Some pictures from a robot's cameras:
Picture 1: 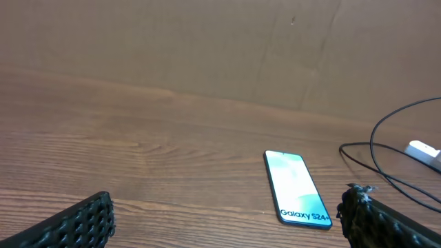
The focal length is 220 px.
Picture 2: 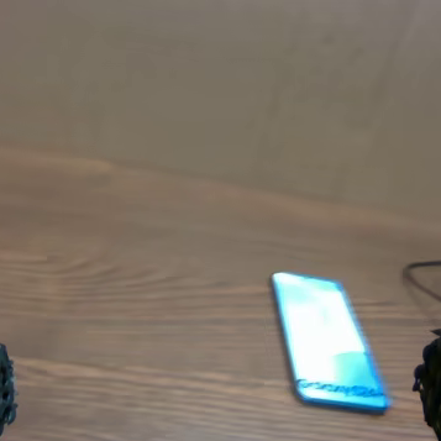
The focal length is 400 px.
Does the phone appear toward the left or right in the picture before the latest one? Right
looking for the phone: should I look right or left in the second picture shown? Right
